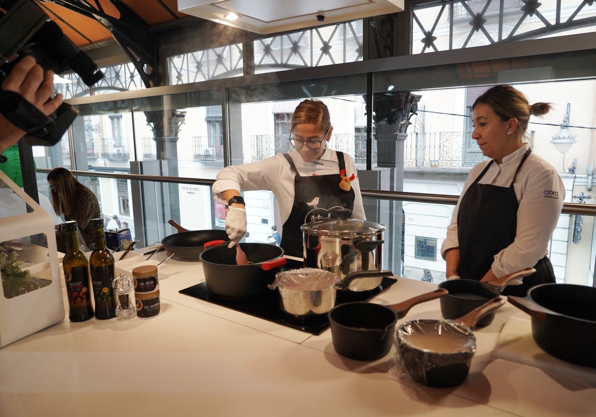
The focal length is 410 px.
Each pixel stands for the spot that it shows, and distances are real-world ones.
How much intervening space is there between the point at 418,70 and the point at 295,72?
3.44ft

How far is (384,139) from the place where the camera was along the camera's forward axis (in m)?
3.26

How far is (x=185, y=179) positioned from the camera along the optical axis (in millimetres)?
3027

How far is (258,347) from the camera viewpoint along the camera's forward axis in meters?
0.98

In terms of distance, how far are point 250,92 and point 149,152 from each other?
183 cm

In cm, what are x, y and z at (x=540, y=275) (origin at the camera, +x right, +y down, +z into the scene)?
(95, 26, 161)

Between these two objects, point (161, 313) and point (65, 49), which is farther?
point (161, 313)

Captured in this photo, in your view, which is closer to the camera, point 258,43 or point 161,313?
point 161,313

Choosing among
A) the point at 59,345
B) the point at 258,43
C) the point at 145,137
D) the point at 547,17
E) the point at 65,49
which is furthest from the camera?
the point at 145,137

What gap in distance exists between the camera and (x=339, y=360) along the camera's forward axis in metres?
0.91

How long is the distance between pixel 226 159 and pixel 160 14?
174cm

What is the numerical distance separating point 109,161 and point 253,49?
2938mm

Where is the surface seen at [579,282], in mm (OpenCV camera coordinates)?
(1655, 434, 2434)

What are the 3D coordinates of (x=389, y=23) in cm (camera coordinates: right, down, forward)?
(69, -141, 315)

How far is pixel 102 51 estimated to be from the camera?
17.5 ft

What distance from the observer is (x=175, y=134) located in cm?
479

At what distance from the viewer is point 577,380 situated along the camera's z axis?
2.66 feet

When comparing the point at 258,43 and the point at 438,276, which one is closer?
the point at 438,276

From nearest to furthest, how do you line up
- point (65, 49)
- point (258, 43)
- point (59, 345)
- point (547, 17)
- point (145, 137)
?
point (65, 49), point (59, 345), point (547, 17), point (258, 43), point (145, 137)

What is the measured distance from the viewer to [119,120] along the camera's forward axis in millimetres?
5277

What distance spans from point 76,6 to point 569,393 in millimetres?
4677

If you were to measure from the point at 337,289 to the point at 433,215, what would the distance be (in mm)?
1953

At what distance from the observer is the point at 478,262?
1678 mm
